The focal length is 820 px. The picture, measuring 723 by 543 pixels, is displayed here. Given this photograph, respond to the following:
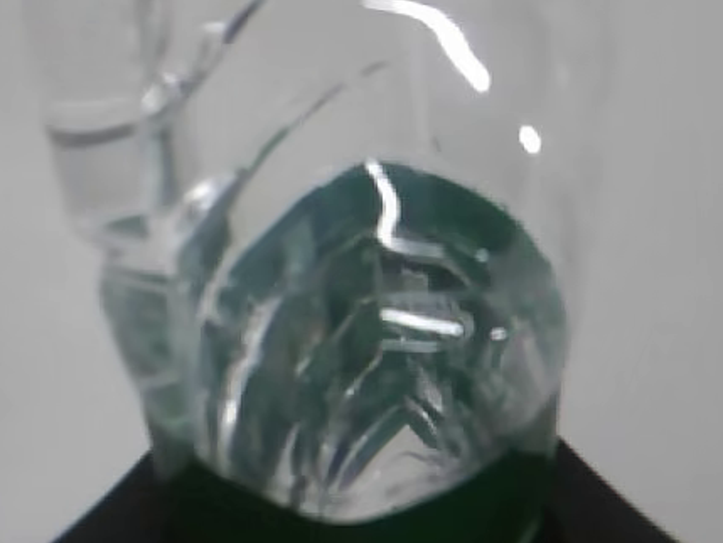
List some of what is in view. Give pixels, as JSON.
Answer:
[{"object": "bottle", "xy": [356, 289]}]

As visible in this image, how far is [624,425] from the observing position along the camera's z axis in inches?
17.36

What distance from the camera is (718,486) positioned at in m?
0.444

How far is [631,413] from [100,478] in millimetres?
267

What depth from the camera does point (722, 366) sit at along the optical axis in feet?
1.415

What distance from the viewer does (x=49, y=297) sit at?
0.321 metres

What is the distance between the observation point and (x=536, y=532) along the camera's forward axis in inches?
3.52

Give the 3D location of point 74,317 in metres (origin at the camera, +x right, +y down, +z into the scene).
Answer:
(-0.116, 0.019, 0.336)

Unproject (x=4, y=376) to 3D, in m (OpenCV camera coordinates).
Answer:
(-0.130, 0.038, 0.303)

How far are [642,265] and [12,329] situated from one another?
29.6cm

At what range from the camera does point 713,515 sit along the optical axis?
1.466ft

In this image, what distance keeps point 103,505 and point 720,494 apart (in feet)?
1.403

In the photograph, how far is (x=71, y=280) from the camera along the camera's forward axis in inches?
12.99

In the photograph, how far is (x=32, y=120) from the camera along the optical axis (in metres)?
0.302
